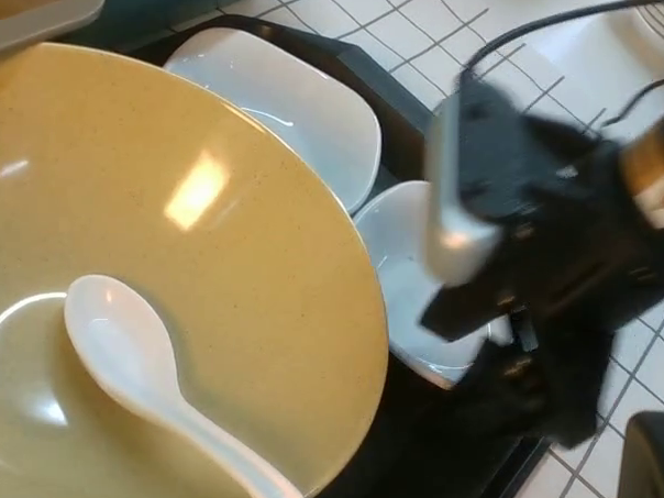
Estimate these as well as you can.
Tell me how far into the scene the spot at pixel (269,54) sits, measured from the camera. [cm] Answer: The camera is 57.4 cm from the spot at pixel (269,54).
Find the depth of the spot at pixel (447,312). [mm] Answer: Estimated at 395 mm.
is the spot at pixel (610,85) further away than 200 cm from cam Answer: nope
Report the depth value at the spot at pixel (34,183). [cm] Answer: Its depth is about 41.6 cm.
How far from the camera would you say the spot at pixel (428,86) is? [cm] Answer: It's roughly 67.8 cm from the lens.
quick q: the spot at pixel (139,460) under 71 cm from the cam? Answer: yep
